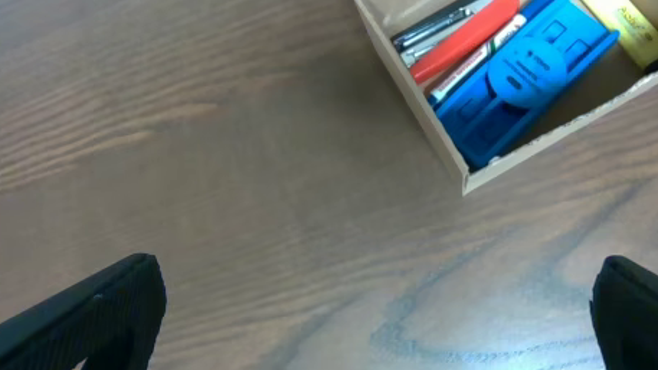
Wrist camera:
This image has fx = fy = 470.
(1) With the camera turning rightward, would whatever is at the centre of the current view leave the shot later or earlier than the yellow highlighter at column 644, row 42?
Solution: Earlier.
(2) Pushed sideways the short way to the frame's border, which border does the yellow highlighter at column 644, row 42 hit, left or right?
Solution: Right.
